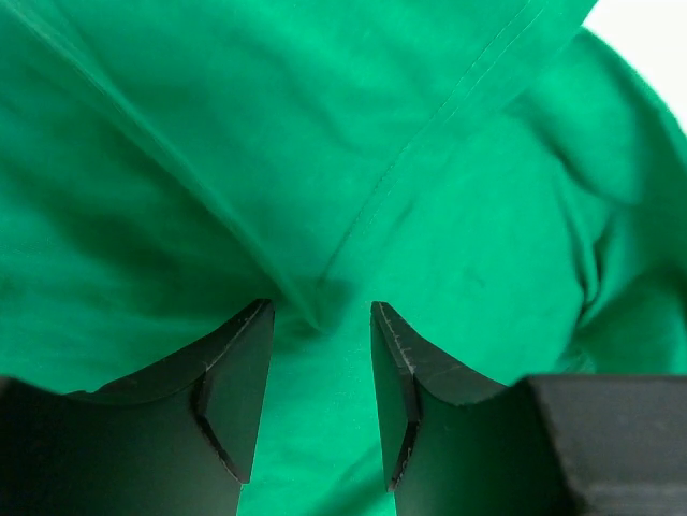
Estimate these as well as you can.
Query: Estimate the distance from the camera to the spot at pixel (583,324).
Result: It's about 10.6 inches away.
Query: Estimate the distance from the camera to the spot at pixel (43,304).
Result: It's about 5.0 inches away.
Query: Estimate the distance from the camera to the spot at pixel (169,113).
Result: It's about 4.7 inches away.
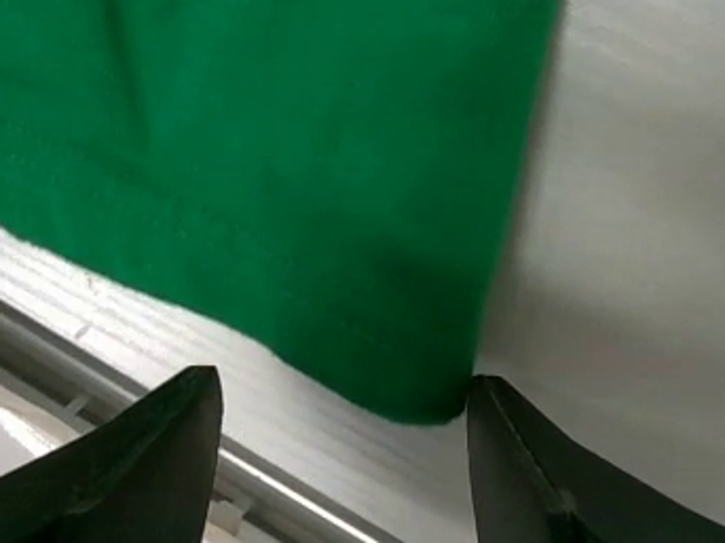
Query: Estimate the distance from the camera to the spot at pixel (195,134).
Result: It's about 5.9 inches away.
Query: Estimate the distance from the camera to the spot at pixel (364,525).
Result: It's about 7.7 inches away.
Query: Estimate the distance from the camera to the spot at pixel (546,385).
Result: It's about 5.7 inches away.
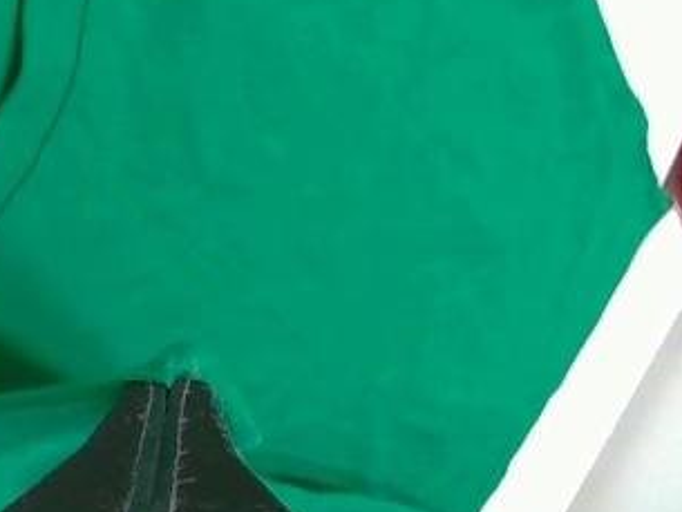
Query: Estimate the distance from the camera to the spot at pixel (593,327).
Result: It's about 26.7 inches away.
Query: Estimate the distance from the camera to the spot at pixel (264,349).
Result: It's about 14.4 inches away.
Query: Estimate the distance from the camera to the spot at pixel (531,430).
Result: It's about 26.4 inches away.
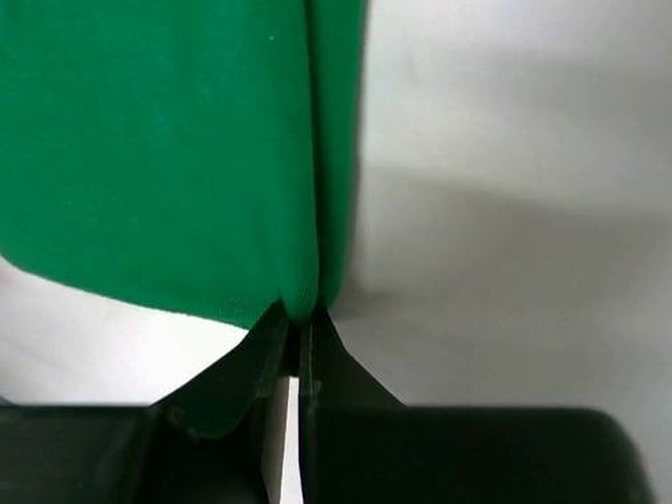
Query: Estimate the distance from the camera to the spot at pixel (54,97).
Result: It's about 6.1 inches away.
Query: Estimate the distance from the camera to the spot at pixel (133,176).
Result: It's about 6.1 inches away.
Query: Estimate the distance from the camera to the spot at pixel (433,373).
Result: It's about 5.7 inches away.
